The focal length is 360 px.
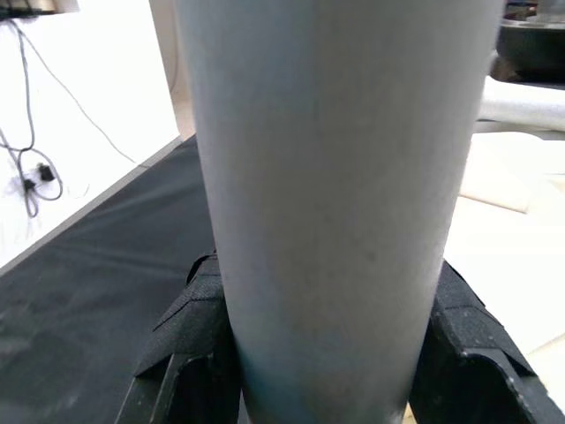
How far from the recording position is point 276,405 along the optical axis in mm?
64

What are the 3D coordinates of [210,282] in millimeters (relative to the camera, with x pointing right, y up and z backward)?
(-14, -15, -72)

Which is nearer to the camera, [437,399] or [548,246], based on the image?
[437,399]

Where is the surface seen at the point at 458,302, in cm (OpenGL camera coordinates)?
(3.3, -1.7, -6.5)

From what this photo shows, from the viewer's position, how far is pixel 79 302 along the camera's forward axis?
0.229 meters

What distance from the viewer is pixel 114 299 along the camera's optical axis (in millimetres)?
230

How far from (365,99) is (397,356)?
4.2 cm

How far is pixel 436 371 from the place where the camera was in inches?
2.44

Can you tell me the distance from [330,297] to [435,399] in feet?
0.105

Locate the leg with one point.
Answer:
[335, 177]

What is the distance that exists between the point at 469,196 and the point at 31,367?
0.288 m

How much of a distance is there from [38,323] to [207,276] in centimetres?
20.1

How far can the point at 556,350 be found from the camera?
0.492 feet

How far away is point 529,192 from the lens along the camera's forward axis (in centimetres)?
23.7

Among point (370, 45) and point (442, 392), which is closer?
point (370, 45)

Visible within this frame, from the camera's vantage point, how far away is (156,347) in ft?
0.202

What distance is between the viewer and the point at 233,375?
67 millimetres

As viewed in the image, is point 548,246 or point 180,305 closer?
point 180,305
